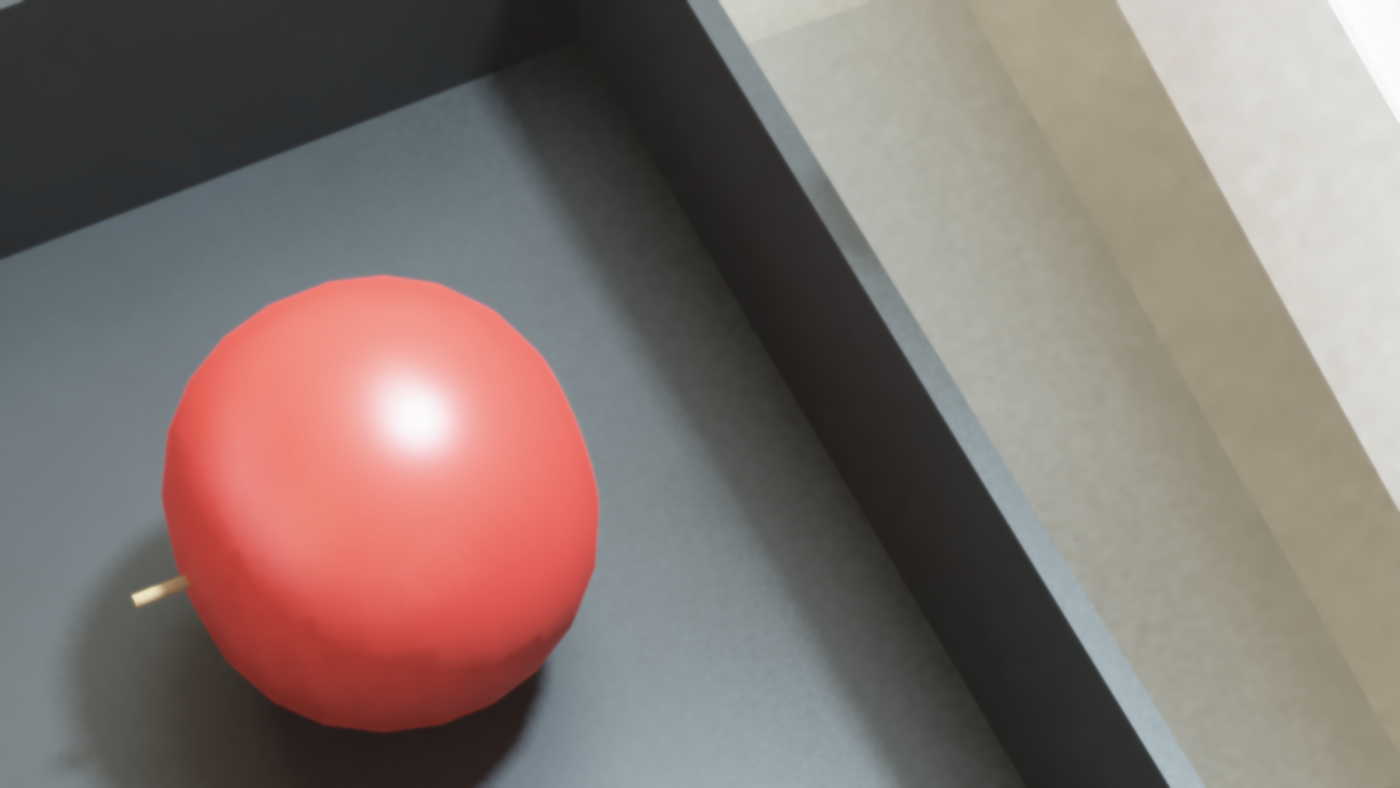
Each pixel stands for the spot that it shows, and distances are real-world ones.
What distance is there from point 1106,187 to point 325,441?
0.203 meters

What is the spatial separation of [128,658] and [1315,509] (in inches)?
8.87

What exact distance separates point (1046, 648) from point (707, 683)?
8.5 centimetres

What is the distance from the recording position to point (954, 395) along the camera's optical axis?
0.999 metres

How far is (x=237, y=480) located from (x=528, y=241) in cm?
13.5

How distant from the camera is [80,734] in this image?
1048 mm

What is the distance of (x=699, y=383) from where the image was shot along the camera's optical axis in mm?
1091

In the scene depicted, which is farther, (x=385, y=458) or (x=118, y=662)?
(x=118, y=662)

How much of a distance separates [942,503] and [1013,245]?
4.19 inches

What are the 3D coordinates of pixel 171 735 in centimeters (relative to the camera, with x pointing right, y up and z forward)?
(-9.8, -6.3, 104.7)

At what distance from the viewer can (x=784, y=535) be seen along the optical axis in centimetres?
107.0

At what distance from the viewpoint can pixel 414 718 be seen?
101.3 centimetres

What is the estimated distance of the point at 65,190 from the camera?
1.105m

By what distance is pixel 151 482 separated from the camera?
3.545 feet

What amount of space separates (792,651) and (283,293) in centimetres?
13.0

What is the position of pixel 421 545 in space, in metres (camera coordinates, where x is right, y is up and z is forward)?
(-0.048, -0.026, 0.987)

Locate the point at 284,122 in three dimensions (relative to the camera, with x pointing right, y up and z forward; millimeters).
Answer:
(-82, 54, 1119)

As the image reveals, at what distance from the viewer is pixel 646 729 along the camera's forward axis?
1045mm

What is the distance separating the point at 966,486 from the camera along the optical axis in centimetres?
99.9

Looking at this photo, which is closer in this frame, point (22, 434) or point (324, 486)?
point (324, 486)
